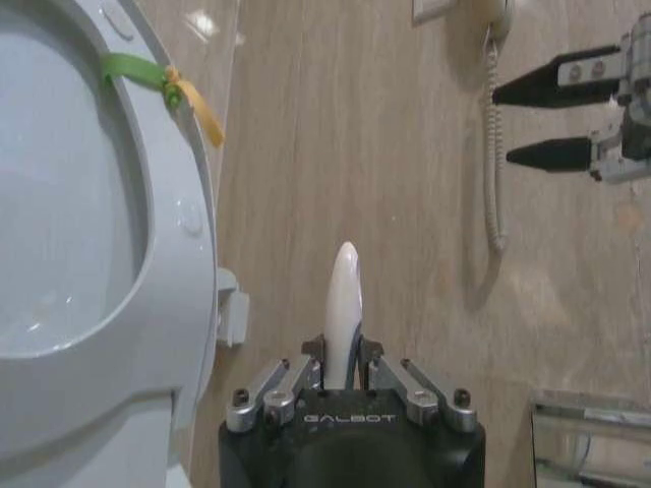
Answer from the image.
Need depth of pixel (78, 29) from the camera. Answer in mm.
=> 395 mm
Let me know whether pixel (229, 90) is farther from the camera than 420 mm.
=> yes
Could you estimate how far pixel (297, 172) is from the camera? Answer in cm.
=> 80.2 cm
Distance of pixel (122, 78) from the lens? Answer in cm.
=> 40.3 cm
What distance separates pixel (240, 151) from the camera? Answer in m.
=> 0.920 m
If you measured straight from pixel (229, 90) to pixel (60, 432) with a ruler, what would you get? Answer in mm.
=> 838 mm
